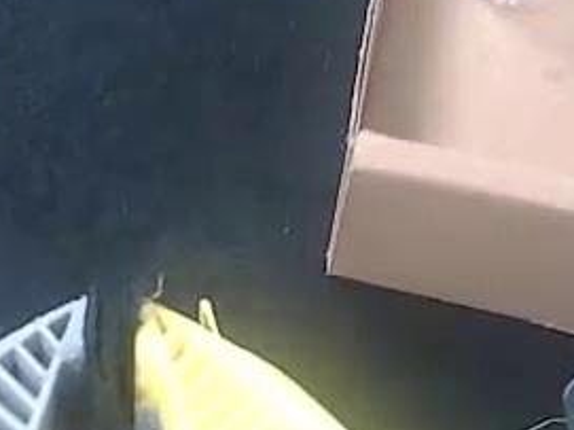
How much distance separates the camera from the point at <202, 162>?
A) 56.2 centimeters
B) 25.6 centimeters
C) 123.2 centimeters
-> B
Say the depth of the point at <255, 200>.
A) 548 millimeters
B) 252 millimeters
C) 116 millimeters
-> B
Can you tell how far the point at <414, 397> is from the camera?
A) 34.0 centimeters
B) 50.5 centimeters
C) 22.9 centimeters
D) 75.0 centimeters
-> C
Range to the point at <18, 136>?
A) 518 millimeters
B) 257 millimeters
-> B
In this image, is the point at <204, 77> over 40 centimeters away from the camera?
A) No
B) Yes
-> A
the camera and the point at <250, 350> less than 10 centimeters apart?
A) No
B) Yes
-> A
